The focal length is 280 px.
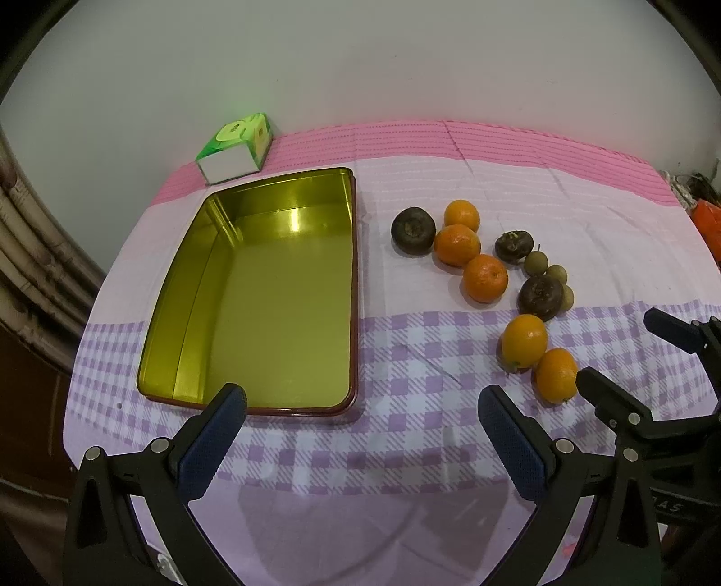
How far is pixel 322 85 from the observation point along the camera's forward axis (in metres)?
0.35

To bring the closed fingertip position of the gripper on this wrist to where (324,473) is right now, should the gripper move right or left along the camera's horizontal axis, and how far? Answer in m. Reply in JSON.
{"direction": "left", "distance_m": 0.025}

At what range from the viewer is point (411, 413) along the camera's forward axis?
0.588 feet

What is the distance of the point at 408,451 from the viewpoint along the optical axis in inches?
6.49

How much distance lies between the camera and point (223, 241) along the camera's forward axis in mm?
290

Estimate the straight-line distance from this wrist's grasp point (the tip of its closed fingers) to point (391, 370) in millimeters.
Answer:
72

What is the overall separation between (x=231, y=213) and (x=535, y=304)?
1.096 ft

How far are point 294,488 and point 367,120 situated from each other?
52.6 cm

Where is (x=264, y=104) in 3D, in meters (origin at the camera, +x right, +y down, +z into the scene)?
(-0.172, -0.356, 0.374)

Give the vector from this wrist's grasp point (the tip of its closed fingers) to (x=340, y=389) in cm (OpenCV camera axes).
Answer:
(-1.4, 2.6, 6.3)

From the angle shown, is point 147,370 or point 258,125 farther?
point 258,125

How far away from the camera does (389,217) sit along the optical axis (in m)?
0.28

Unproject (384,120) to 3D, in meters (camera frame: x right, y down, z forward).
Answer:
(0.041, -0.328, 0.411)

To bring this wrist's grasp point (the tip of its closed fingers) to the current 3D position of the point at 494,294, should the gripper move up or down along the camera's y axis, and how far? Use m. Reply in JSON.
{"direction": "up", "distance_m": 0.043}

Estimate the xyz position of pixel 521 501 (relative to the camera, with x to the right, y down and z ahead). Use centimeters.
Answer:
(11.1, 13.6, 13.1)

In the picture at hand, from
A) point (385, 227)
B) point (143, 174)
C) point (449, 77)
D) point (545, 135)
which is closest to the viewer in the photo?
point (385, 227)

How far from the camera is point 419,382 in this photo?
19.0 centimetres

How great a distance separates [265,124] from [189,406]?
45.9cm

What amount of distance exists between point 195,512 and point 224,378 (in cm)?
12.3

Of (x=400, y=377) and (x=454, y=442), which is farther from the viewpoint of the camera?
(x=400, y=377)

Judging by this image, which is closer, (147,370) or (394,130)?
(147,370)

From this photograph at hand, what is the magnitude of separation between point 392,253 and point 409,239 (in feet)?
0.08

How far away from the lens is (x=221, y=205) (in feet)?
0.93

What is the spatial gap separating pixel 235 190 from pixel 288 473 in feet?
0.94

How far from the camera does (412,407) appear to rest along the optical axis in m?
0.18

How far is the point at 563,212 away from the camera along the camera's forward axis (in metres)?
0.27

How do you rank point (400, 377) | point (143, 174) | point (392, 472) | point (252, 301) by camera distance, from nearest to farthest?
point (392, 472) < point (400, 377) < point (252, 301) < point (143, 174)
